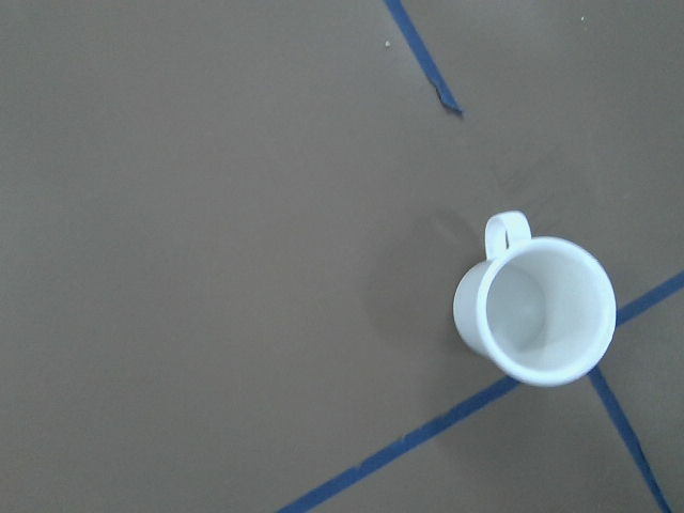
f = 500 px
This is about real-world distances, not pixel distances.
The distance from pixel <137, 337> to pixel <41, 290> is 6.9cm.
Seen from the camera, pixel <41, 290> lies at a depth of 32.0cm.
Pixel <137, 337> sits 32.1cm from the camera.
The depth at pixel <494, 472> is 32.3cm.
